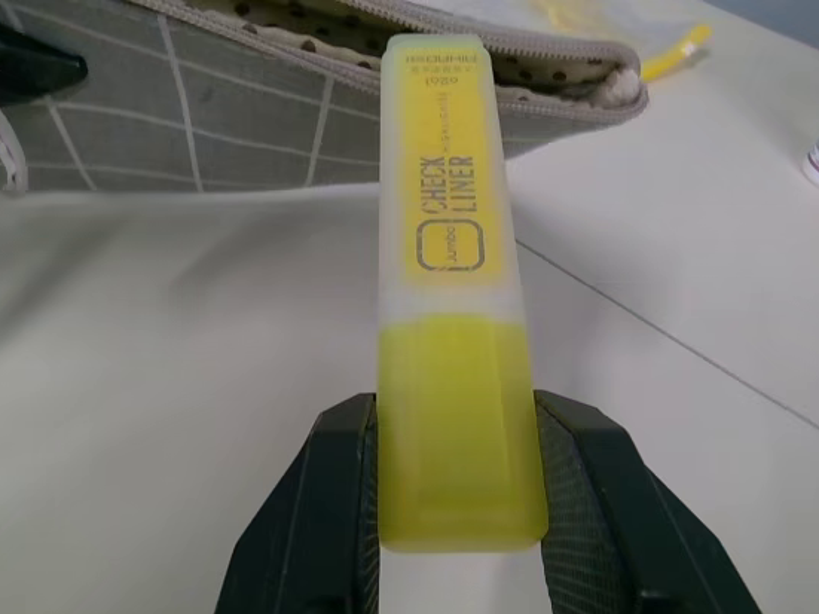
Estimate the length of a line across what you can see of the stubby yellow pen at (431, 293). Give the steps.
Physical span ≈ 2.5 cm
Edges: (379, 293), (520, 293)
Span in pixels = 520 - 379 = 141 px
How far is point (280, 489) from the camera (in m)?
0.070
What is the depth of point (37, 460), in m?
0.176
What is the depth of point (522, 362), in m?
0.097
